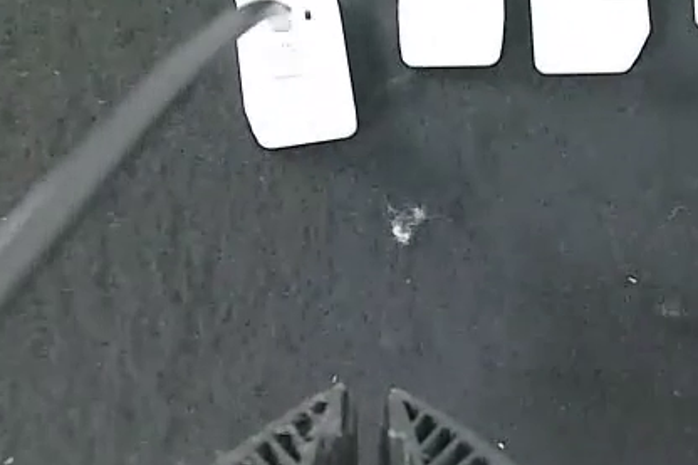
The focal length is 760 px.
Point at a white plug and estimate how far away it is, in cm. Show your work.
Pixel: (294, 56)
Endpoints: (239, 57), (344, 41)
Size in pixels = sqrt((344 - 239)^2 + (57 - 41)^2) = 106 px
True size: about 2.8 cm
Distance = focal length * true size / size in pixels = 760 * 2.8 / 106 = 20.1 cm
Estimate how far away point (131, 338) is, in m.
0.208
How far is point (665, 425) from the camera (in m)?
0.195
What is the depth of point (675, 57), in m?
0.222
